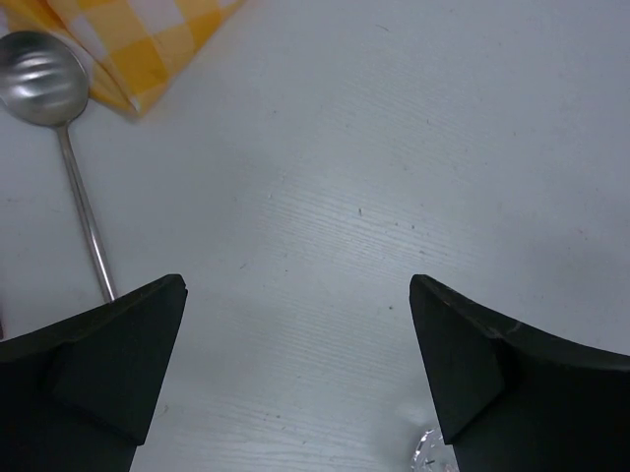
What lateral direction should the gripper take to retreat from the cloth @ (132, 44)? Answer: Right.
Which side of the frame should the spoon @ (44, 88) be slid toward to align with the gripper? Answer: Right.
